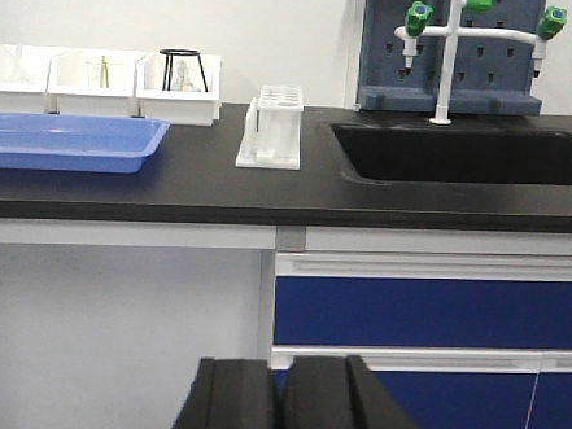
The image puts the surface at (441,9) at a depth of 56.8 in.
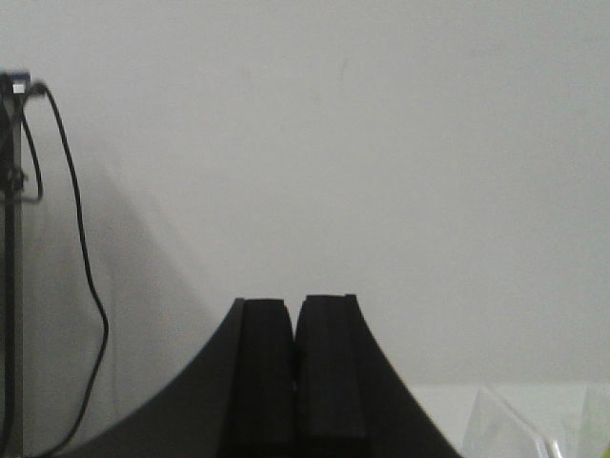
The image puts the surface at (231,25) at a depth of 32.0 in.
